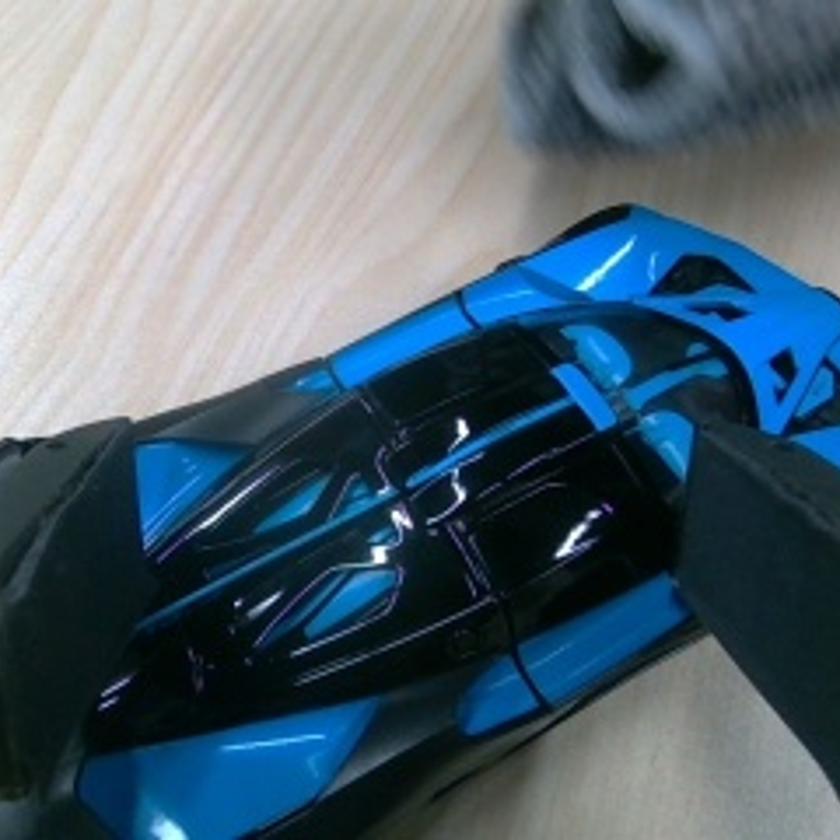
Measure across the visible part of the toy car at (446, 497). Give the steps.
Actual span ≈ 5.7 cm
Edge pixels: (371, 332), (548, 721)
Apparent span = √((548 - 371)² + (721 - 332)²) = 427 px
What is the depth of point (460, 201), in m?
0.173
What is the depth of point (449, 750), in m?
0.085
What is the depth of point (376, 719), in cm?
8.4
